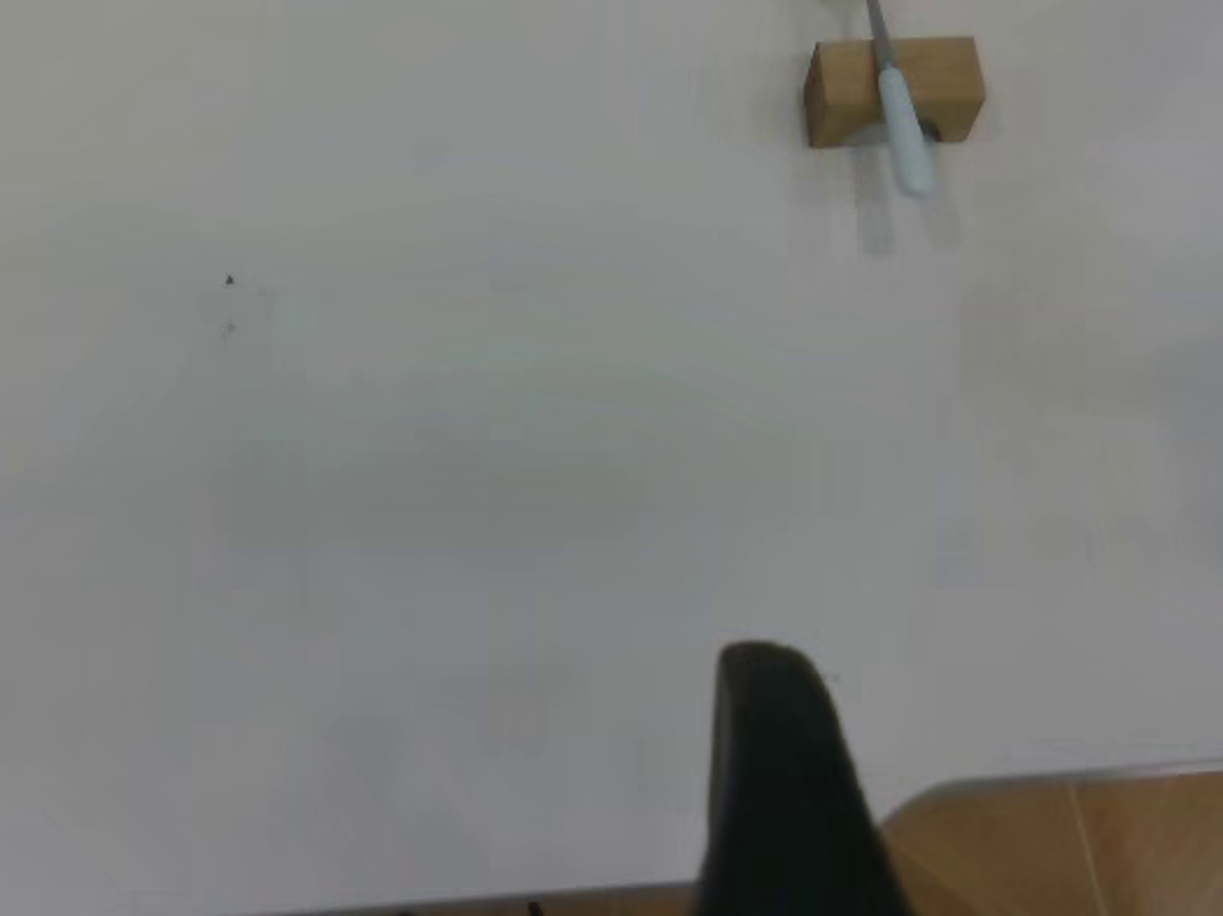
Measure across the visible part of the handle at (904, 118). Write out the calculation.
Real size ≈ 5.2 cm
Edges: (894, 65), (920, 197)
Size in pixels = √((920 − 894)² + (197 − 65)²) = 135 px
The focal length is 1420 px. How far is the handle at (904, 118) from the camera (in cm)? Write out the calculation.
Distance = focal length × real size / size in pixels = 1420 × 5.2 / 135 = 54.7 cm
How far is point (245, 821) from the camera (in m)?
0.460
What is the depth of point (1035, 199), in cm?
55.0
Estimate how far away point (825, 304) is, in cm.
53.4
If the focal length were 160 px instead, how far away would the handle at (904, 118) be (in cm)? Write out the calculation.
Distance = focal length × real size / size in pixels = 160 × 5.2 / 135 = 6.2 cm
